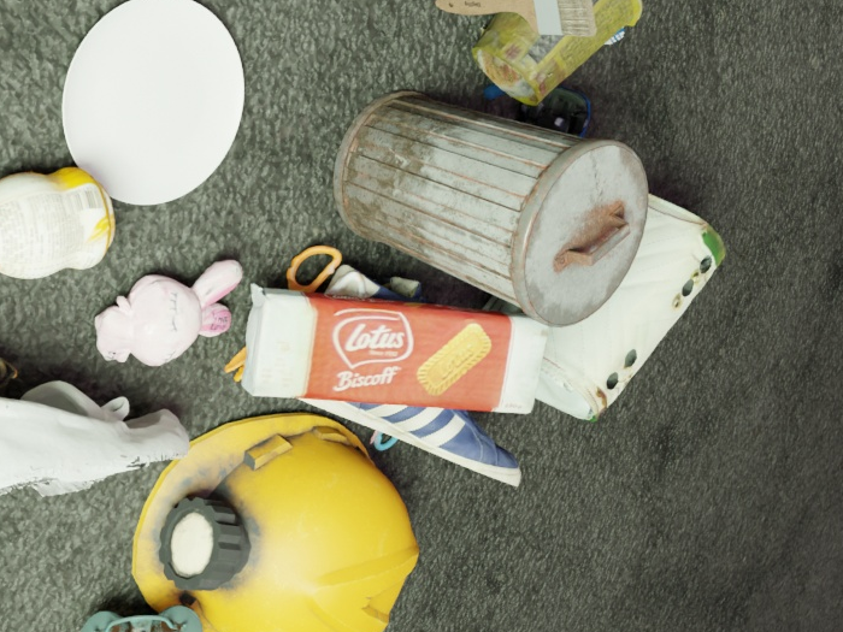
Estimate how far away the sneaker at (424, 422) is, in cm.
89.0
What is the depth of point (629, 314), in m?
0.94
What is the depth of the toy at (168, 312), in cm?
76.1
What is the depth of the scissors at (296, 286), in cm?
83.0
